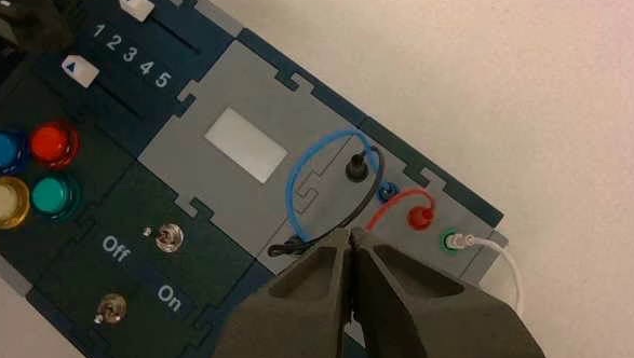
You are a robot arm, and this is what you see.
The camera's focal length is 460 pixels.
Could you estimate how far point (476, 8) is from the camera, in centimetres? Roughly 37.1 centimetres from the viewpoint.
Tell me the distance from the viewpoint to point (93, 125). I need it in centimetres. Point (93, 125) sits about 29.5 centimetres away.
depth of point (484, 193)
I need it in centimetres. The depth is 35.1 centimetres.
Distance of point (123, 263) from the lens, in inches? Point (123, 263) sits about 11.1 inches away.
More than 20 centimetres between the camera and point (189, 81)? yes
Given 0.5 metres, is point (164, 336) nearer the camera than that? yes
